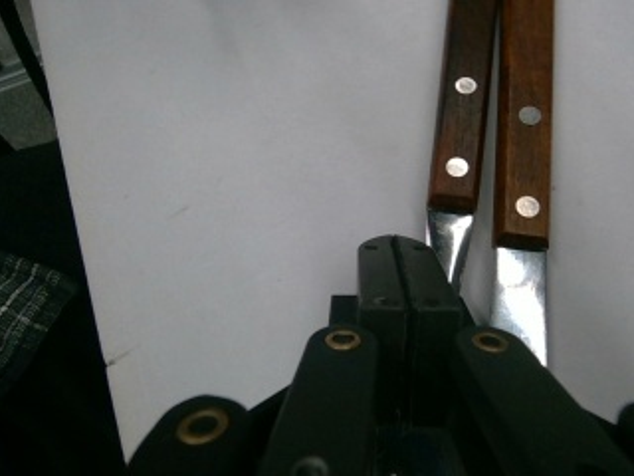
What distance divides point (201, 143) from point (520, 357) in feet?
0.369

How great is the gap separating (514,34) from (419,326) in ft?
0.323

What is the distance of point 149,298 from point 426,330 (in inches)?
3.26

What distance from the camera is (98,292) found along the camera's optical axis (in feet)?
0.411

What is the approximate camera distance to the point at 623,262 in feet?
0.339

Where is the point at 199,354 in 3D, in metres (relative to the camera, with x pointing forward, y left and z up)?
(0.114, 0.030, -0.030)

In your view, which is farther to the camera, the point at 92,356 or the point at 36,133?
the point at 36,133

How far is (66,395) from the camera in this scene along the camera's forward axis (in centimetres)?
20.7

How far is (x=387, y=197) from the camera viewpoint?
0.397 feet

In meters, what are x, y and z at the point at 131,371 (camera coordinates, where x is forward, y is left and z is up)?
(0.115, 0.048, -0.035)

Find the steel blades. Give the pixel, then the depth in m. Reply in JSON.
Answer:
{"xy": [514, 292], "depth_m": 0.101}

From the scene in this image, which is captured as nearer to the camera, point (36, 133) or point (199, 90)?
point (199, 90)

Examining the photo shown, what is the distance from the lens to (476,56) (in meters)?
0.121

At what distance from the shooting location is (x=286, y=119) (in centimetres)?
13.7

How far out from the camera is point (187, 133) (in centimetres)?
14.1

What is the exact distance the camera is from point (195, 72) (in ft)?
0.494

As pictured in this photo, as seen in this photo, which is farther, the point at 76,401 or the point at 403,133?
the point at 76,401

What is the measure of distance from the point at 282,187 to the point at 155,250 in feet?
0.133
